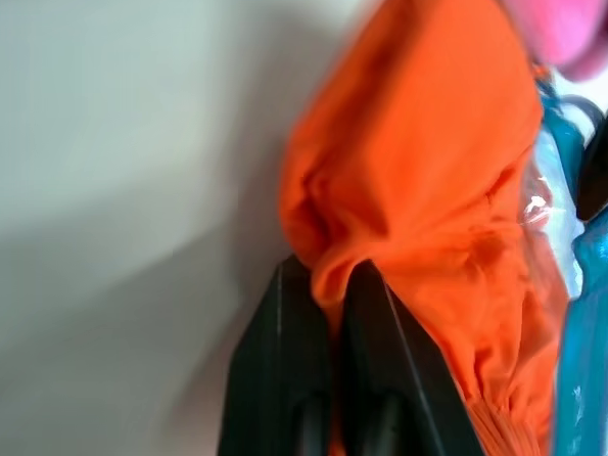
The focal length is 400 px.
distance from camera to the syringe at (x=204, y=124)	not in this picture
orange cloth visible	yep
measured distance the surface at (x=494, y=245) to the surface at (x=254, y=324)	89 millimeters
